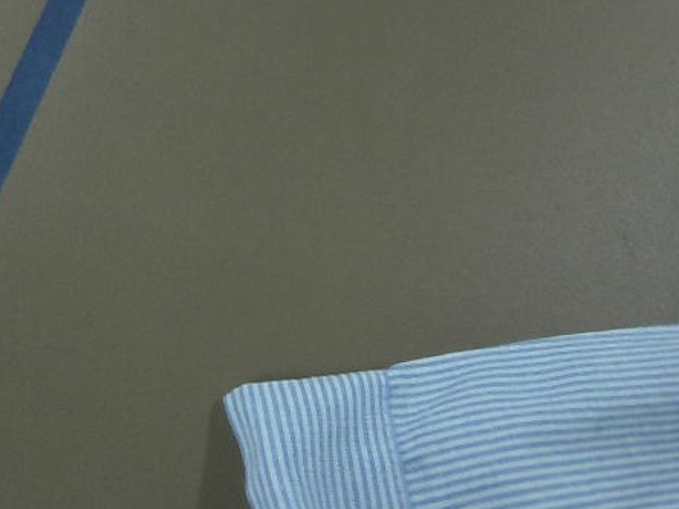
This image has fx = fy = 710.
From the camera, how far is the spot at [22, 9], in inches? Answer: 8 inches
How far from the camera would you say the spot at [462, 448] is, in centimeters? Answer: 18 centimeters
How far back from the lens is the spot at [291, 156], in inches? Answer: 8 inches
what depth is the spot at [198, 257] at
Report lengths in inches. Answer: 7 inches
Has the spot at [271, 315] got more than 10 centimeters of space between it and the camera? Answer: yes
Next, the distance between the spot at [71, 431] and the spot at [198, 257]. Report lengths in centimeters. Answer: 5 centimeters
